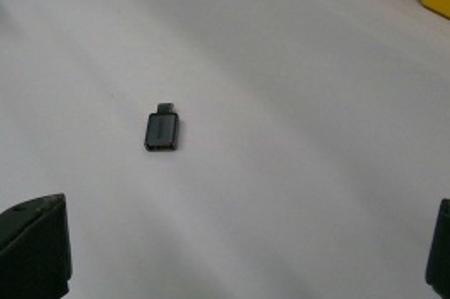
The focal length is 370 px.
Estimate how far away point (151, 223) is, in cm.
15.6
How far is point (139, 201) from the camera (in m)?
0.163
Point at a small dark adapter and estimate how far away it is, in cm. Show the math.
Pixel: (163, 124)
Endpoints: (148, 127), (178, 127)
Size in pixels = 178 − 148 = 30 px
True size ≈ 1.5 cm
Distance = focal length × true size ÷ size in pixels = 370 × 1.5 ÷ 30 = 18.5 cm
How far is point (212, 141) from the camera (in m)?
0.176
